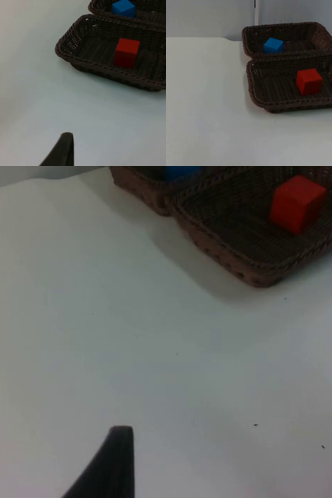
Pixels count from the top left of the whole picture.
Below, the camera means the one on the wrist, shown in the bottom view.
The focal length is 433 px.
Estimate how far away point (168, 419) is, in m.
0.44
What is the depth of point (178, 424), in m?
0.43
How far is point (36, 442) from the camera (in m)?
0.42
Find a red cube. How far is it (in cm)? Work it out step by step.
Pixel: (297, 203)
Edges: (274, 192), (318, 216)
Size in the image = sqrt((318 - 274)^2 + (216 - 192)^2) = 50 px
Real size ≈ 7.1 cm
Depth = focal length * real size / size in the image = 433 * 7.1 / 50 = 61.5 cm
